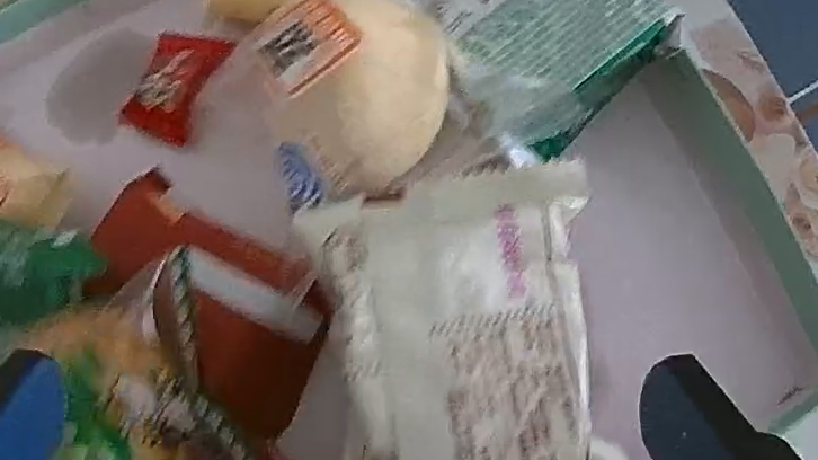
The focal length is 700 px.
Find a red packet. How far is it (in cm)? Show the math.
Location: (180, 63)
Edges: (149, 136), (197, 36)
Size in the image = √((197 − 149)² + (136 − 36)²) = 111 px
Physical size ≈ 4.0 cm
Depth = focal length × physical size / size in the image = 700 × 4.0 / 111 = 25.2 cm
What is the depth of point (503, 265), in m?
0.141
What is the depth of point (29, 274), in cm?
17.0
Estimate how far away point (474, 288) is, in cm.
13.9
